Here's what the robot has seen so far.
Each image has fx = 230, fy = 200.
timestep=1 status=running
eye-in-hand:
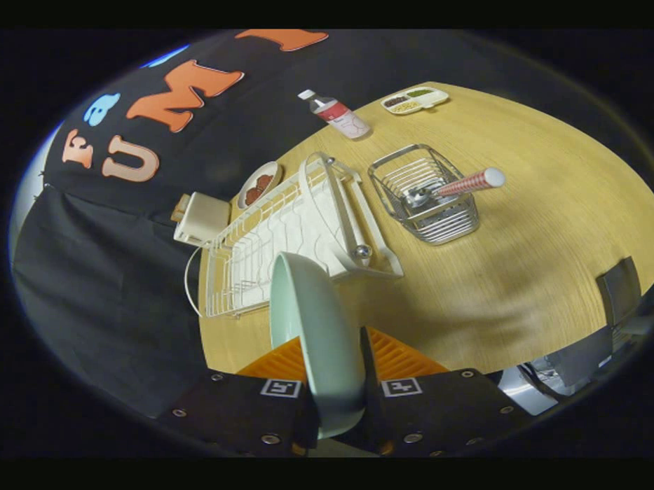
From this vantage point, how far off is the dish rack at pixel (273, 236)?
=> I'd estimate 49.5 centimetres.
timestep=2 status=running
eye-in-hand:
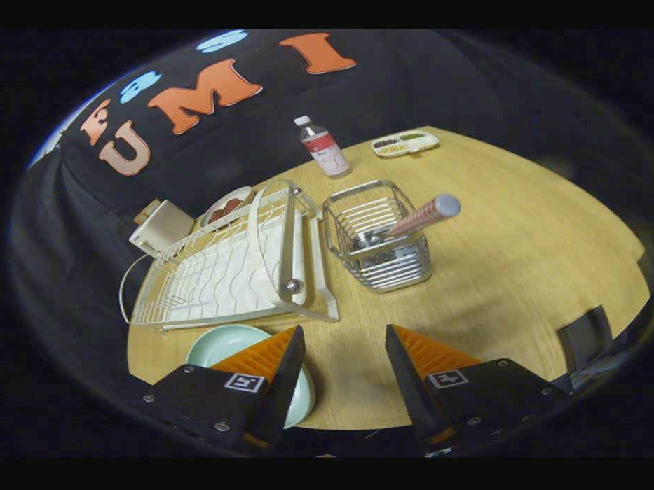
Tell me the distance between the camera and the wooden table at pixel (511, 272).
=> Depth: 19.6 centimetres.
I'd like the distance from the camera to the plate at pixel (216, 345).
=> 27.3 centimetres, roughly.
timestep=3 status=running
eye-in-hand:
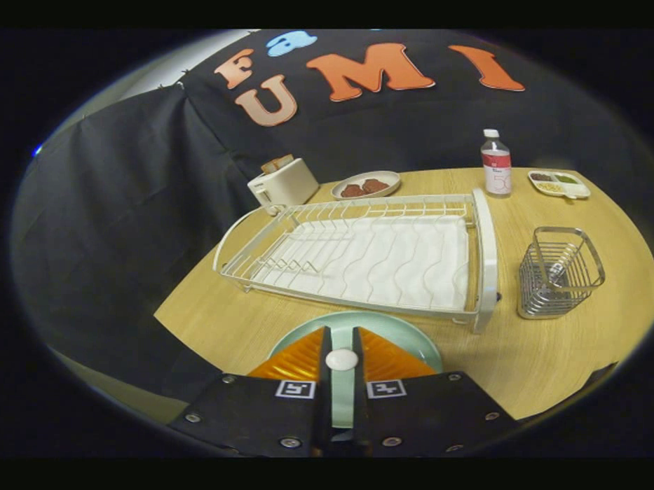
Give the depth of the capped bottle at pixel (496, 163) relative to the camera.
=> The camera is 33.2 centimetres from the capped bottle at pixel (496, 163).
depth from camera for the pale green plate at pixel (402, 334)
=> That's 23.7 centimetres.
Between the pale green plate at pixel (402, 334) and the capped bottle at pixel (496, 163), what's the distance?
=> It comes to 40.3 centimetres.
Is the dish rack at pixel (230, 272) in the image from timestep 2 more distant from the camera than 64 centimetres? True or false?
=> False.
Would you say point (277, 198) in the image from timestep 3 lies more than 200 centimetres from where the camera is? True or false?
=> False.
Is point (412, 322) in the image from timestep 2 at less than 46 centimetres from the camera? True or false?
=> True.
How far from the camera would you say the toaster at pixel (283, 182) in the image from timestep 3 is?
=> Estimated at 63.3 centimetres.
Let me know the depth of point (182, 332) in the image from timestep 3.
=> That's 42.1 centimetres.
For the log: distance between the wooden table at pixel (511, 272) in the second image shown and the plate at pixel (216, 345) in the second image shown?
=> That's roughly 39.6 centimetres.
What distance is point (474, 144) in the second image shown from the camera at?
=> Approximately 38.0 centimetres.
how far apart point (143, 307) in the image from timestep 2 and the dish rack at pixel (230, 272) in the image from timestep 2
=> 24.0 centimetres or so.
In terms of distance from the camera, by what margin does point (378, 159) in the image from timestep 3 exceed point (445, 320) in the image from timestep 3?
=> 47.7 centimetres more distance.
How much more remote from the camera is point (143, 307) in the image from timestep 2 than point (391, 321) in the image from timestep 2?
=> It's 13.3 centimetres farther away.
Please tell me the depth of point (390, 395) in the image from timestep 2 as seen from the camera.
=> Approximately 16.7 centimetres.
